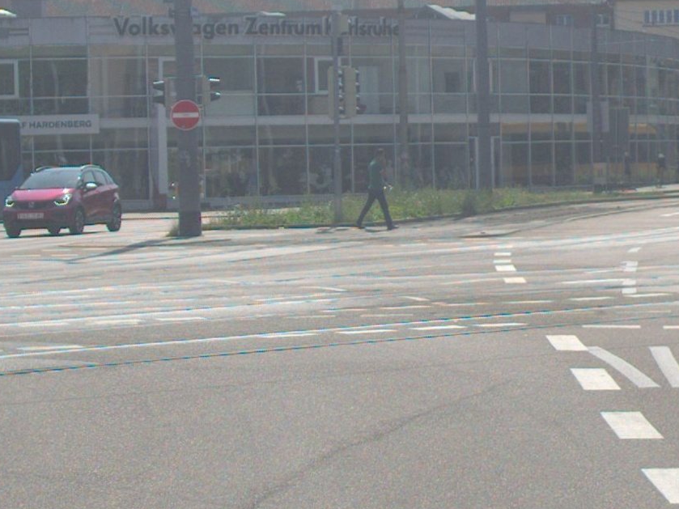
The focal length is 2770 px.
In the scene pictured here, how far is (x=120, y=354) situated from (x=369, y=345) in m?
2.03

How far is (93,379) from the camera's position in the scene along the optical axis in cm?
1907

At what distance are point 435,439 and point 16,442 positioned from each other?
2355mm

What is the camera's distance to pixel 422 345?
2199cm

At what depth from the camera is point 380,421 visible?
16582 millimetres

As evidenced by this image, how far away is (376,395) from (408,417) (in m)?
1.20

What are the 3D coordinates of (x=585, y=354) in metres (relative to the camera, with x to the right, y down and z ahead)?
(1.88, 0.75, 21.19)

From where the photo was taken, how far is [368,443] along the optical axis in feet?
51.4

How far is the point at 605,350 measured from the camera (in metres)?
21.4

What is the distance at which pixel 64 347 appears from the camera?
73.8 feet

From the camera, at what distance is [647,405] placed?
693 inches

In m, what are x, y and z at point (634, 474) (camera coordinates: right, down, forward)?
(1.51, 1.12, 14.21)

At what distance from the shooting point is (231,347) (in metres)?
22.0

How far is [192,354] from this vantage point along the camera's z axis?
21.4 meters

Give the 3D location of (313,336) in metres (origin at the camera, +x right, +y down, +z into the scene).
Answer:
(-0.22, 0.68, 23.14)
